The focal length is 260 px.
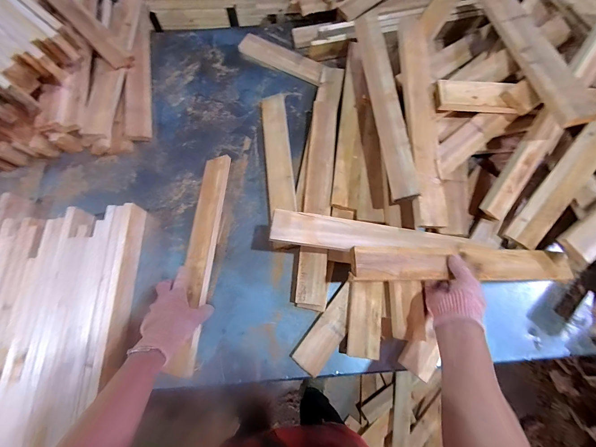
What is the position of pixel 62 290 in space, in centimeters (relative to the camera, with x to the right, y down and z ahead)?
(-49.0, 13.9, 54.3)

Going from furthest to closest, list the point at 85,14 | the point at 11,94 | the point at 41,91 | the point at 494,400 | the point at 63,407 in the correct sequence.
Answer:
1. the point at 85,14
2. the point at 41,91
3. the point at 11,94
4. the point at 63,407
5. the point at 494,400

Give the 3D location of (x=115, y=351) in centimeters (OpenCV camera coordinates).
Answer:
(-36.8, 25.8, 52.7)

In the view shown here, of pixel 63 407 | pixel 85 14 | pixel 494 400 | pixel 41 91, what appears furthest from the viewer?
pixel 85 14

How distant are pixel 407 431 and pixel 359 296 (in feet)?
2.966

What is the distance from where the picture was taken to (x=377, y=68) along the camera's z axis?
0.613 meters

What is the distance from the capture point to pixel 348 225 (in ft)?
1.648

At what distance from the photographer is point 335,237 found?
1.613 feet

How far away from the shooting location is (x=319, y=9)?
76.9cm

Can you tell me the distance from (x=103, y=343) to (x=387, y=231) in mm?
591

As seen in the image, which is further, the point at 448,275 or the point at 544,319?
the point at 544,319

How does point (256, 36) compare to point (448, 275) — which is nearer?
point (448, 275)

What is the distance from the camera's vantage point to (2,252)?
1.869ft

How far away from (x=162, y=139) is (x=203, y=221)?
0.293 metres

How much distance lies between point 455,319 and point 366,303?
0.165 metres

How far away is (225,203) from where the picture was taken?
2.112 feet

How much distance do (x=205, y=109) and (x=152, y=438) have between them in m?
1.358

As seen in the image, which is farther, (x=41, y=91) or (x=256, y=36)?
(x=256, y=36)

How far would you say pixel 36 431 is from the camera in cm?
46.3

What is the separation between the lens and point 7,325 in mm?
526

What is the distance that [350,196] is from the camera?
1.930ft

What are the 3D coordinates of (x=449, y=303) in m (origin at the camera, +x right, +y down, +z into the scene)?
(0.252, 0.132, 0.435)

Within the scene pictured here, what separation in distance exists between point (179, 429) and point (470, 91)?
1624 mm
